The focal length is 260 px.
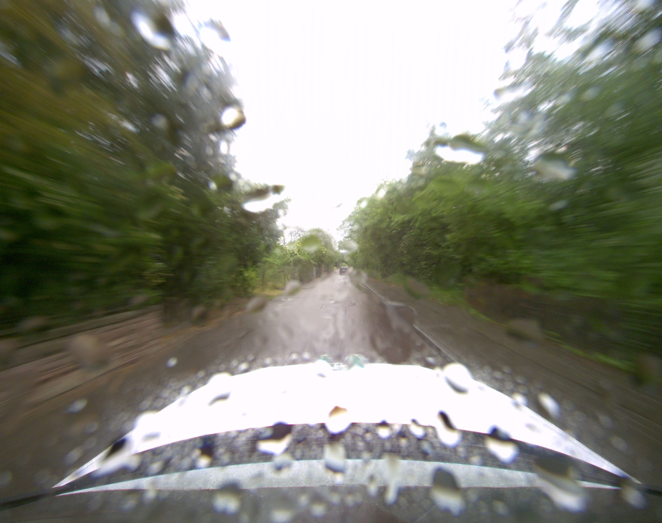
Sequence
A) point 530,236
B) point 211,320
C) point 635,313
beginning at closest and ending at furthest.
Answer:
1. point 635,313
2. point 530,236
3. point 211,320

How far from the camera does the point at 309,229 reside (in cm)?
5375

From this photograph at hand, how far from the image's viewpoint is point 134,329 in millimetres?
4195

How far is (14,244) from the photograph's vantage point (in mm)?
2497

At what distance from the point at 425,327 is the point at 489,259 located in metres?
2.02

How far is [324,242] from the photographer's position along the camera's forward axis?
2273 inches

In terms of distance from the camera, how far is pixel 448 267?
30.6ft

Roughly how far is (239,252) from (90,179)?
7802mm

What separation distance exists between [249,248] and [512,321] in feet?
30.2

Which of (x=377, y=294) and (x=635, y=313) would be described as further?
(x=377, y=294)

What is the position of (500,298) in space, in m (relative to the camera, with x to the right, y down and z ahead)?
(3.65, 0.78, 5.51)

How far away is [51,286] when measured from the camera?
10.4 feet

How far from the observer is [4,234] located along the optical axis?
8.93 feet

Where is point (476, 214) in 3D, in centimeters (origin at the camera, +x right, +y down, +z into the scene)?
(323, -103, 569)

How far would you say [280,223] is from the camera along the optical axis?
40.8ft

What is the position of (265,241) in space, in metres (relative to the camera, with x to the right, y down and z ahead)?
(-3.03, -0.91, 12.17)

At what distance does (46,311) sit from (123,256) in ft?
3.48

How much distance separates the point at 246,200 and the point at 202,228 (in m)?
3.63

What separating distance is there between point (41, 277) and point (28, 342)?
697mm

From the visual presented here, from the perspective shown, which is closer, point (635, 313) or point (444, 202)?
point (635, 313)

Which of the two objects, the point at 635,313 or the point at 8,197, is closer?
the point at 8,197

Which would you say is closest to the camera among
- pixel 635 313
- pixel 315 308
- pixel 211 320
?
pixel 635 313

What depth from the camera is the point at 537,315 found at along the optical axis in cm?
446
